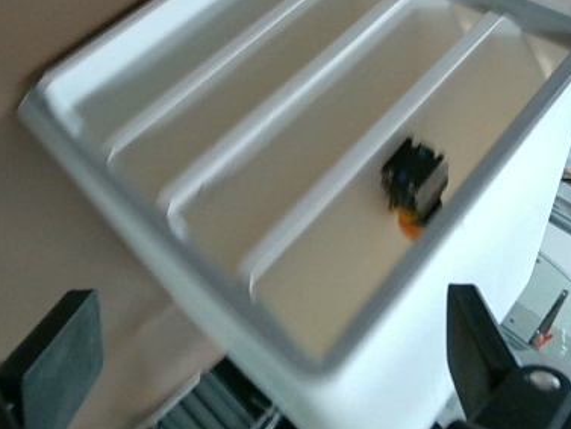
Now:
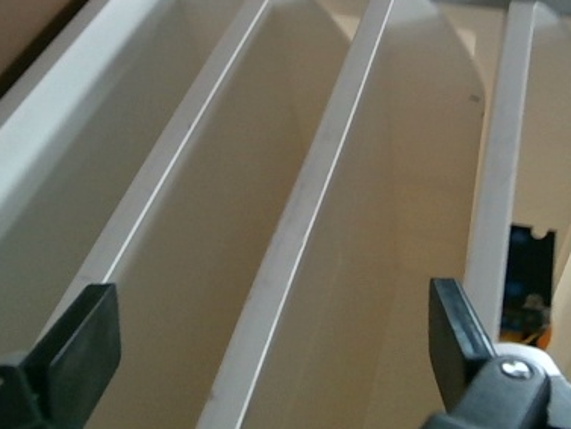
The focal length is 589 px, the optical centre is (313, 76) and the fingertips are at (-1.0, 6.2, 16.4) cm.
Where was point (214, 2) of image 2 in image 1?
out of view
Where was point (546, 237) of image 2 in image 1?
[436, 156]
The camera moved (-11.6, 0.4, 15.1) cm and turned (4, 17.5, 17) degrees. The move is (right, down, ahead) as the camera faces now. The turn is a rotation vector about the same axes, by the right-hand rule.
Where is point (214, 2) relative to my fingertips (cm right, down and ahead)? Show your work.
In image 1: out of view, so can't triangulate
Estimated depth ≈ 34.4 cm
Right of the camera = (x - centre x) × depth / focal length = (214 - 313) × 34.4 / 589 = -5.8 cm
Down from the camera = (y - centre y) × depth / focal length = (2 - 76) × 34.4 / 589 = -4.3 cm
From the fingertips = (right, down, depth) - fingertips = (-5.8, -4.3, 34.4) - (-1.0, 6.2, 16.4) = (-4.8, -10.5, 18.0) cm
Between the fingers? no
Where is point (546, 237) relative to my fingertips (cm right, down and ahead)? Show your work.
In image 1: (436, 156)
Lens distortion: small
With the camera's turn undone = (436, 156) rotated by (-4, -17.5, -17) degrees = (281, 183)
Parallax in x = 281 - 546 = -265 px
Pixels from centre = 281 - 313 = -32 px
Depth = (focal length × move right - pixels from centre × move ahead) / parallax = (589 × (-11.6) - (-32) × 15.1) / (-265) = (-6832.4 - (-483.2)) / (-265) = -6349.2 / (-265) = 24.0 cm
Right of the camera = (x - centre x) × depth / focal length = (546 - 313) × 24.0 / 589 = 9.5 cm
Down from the camera = (y - centre y) × depth / focal length = (237 - 76) × 24.0 / 589 = 6.6 cm
From the fingertips = (right, down, depth) - fingertips = (9.5, 6.6, 24.0) - (-1.0, 6.2, 16.4) = (10.5, 0.4, 7.6) cm
Between the fingers? no
